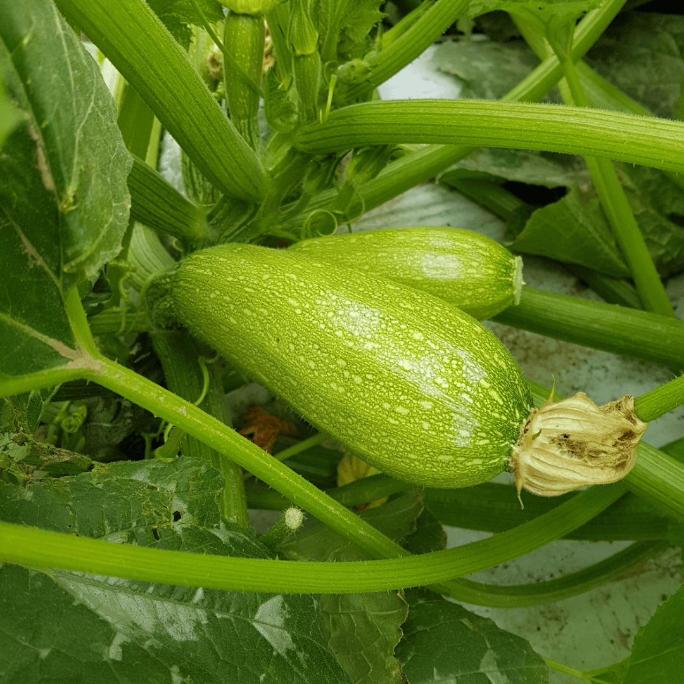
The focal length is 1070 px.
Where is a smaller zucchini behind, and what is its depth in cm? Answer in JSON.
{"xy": [430, 264], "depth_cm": 52.9}
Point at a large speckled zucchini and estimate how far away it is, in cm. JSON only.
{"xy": [358, 359], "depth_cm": 46.8}
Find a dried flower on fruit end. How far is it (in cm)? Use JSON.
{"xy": [575, 444], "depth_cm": 45.3}
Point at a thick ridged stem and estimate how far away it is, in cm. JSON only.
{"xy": [620, 210], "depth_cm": 64.0}
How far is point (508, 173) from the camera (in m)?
0.71
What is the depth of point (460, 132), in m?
0.48
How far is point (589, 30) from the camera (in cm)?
64.3
